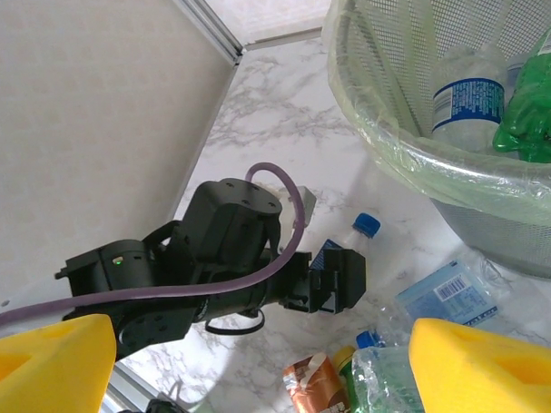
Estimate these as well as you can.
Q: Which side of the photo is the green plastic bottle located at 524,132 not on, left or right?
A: left
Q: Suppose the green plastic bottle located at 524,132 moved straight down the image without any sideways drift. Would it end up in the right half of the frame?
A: yes
